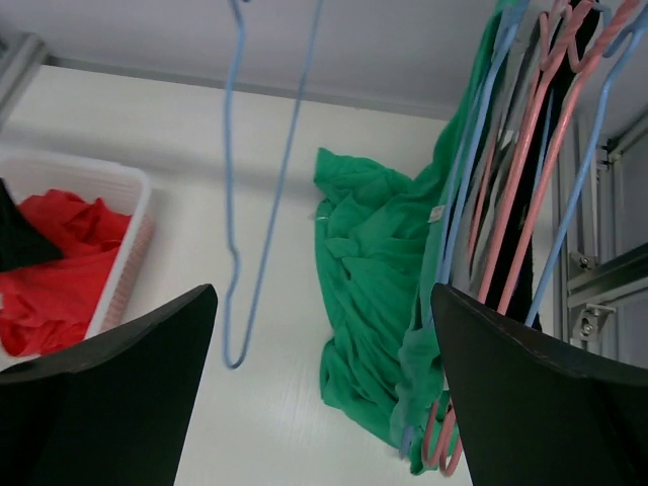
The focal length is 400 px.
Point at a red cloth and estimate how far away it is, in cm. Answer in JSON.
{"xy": [51, 299], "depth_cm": 48.4}
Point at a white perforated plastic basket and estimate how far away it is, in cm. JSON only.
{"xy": [30, 172], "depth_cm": 60.0}
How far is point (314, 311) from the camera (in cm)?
58.1
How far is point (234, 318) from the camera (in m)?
0.583
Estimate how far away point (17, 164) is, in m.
0.587
